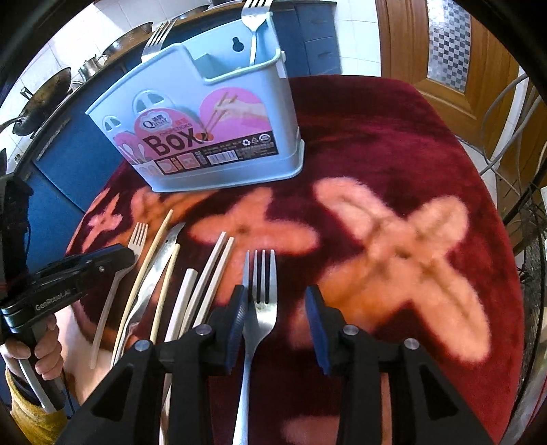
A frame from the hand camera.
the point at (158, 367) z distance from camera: 2.4 in
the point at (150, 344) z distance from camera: 2.6 in
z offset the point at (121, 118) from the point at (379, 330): 1.0 in
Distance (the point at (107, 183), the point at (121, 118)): 9.8 in
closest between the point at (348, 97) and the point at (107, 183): the point at (348, 97)
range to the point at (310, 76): 12.1 in
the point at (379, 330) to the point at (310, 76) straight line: 16.3 in
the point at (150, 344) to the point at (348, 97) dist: 13.6 in
